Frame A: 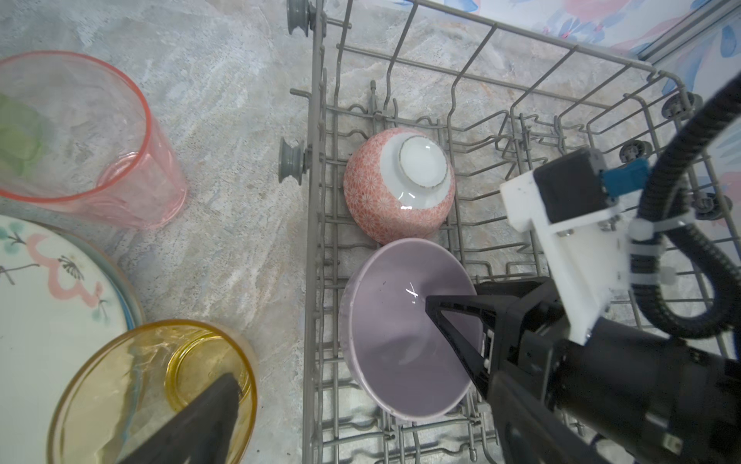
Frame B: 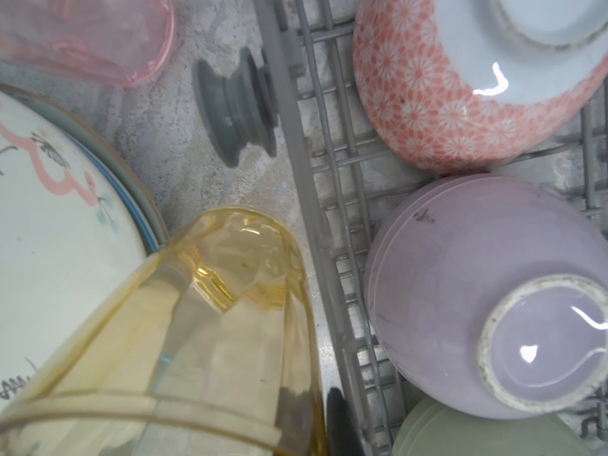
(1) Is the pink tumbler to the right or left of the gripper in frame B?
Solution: left
